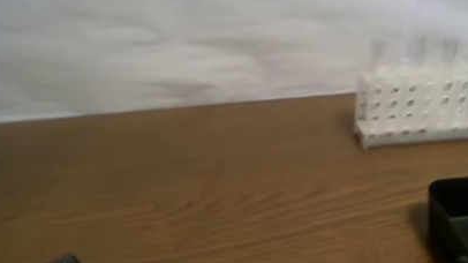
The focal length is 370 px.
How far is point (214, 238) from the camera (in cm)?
36.0
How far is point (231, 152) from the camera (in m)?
0.497
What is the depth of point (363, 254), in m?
0.332
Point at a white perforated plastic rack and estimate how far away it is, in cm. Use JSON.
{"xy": [425, 102], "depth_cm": 45.0}
